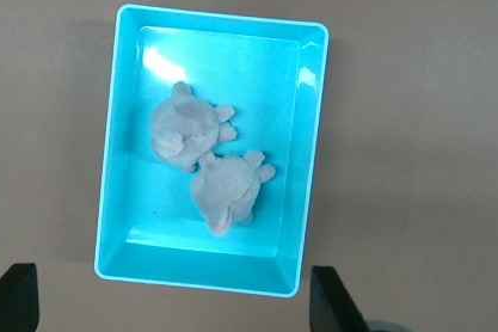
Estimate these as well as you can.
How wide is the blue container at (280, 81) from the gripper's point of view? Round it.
Roughly 25 cm.
